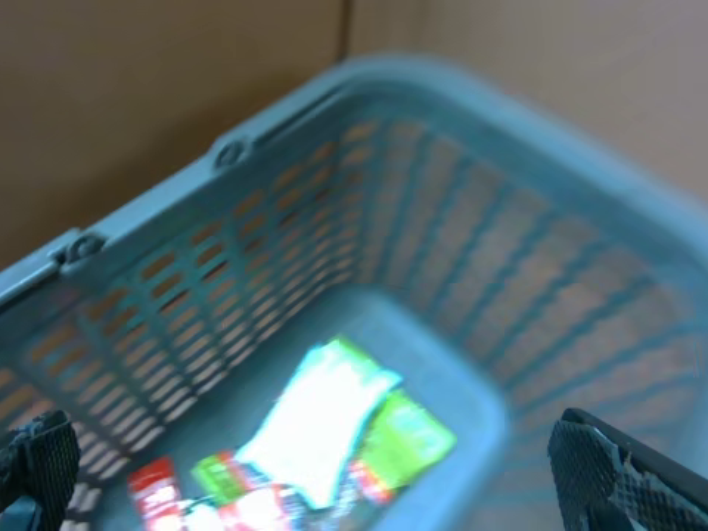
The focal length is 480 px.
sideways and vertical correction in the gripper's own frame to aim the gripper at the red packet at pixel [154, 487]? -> left 5.4 in and down 10.8 in
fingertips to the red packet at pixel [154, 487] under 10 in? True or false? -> false
